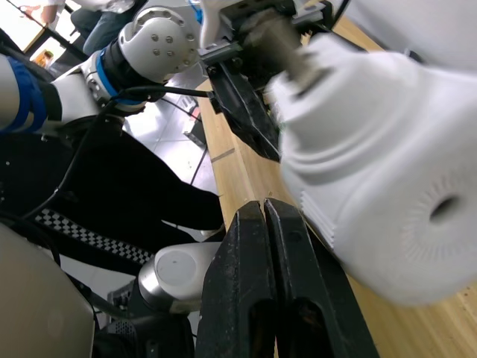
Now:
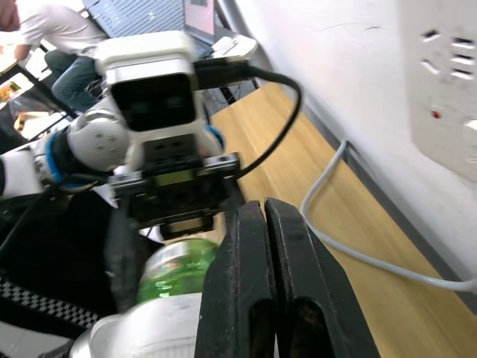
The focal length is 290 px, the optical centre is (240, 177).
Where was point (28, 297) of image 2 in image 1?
[93, 237]
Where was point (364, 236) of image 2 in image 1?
hidden
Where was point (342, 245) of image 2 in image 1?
hidden
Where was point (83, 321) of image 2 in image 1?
[142, 259]
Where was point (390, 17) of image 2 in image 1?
out of view
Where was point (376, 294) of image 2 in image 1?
hidden
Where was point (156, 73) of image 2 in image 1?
out of view
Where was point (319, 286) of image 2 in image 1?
on the gripper
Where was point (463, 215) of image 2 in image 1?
out of view
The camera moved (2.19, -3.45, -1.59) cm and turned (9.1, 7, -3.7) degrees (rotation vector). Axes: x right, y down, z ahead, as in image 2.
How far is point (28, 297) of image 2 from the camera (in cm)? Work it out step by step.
In image 1: (93, 237)
Lens distortion: too large to triangulate
Depth by eye ≈ 49.6 cm
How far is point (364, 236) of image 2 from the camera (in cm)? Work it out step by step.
In image 1: hidden, so can't triangulate
Depth by eye ≈ 31.4 cm
